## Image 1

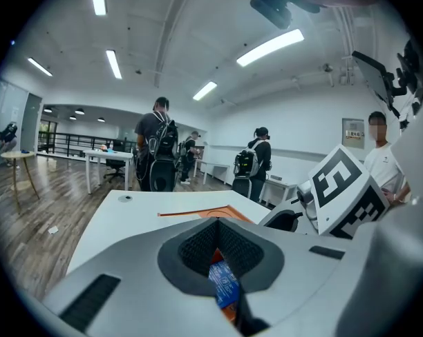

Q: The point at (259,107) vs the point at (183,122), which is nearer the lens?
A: The point at (259,107)
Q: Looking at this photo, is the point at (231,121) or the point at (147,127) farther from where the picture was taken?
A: The point at (231,121)
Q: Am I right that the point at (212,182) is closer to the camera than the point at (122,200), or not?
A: No
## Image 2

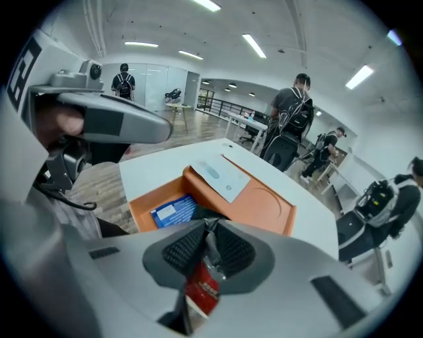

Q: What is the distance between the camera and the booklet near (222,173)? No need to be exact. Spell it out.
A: Twenty-two centimetres
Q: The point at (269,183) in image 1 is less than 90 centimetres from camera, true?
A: No
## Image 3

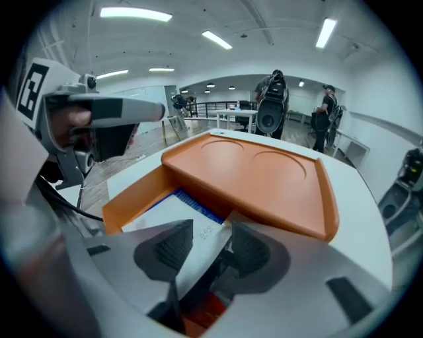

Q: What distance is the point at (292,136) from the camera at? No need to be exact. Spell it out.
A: Two hundred seventy-seven centimetres
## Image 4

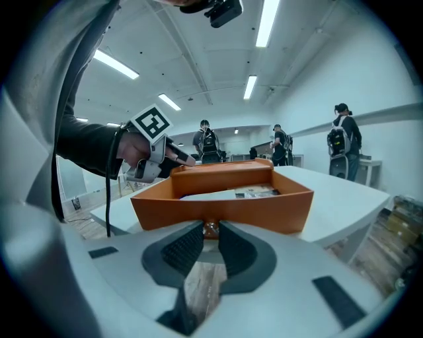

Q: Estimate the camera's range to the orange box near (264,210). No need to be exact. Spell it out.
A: Ten centimetres
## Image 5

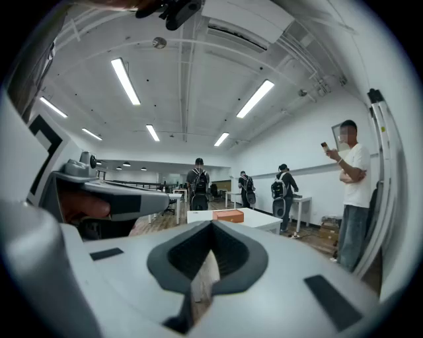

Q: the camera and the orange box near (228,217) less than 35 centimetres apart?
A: No
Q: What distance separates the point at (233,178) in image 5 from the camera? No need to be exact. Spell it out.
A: Five hundred sixty-two centimetres
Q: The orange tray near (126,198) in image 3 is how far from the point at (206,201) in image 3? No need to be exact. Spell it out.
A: Twelve centimetres
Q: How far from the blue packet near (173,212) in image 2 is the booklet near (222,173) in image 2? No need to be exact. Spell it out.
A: Thirteen centimetres
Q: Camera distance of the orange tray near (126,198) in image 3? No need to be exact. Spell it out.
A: Twelve centimetres
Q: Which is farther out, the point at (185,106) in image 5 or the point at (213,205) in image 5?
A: The point at (213,205) in image 5
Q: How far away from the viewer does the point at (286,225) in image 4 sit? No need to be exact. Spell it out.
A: Ten centimetres
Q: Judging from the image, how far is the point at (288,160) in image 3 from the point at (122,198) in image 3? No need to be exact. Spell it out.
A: Twenty-six centimetres
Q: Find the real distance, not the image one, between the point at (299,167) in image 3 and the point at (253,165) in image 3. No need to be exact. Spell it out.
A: Seven centimetres
